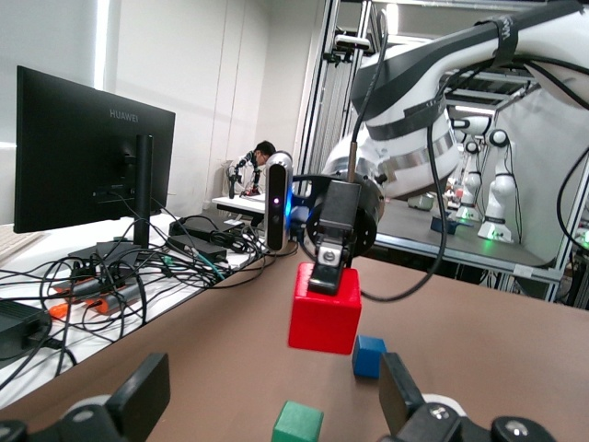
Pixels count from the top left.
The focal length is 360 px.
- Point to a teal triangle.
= No teal triangle in this image
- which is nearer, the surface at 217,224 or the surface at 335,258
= surface at 335,258
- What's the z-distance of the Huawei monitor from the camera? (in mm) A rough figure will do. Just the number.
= 843
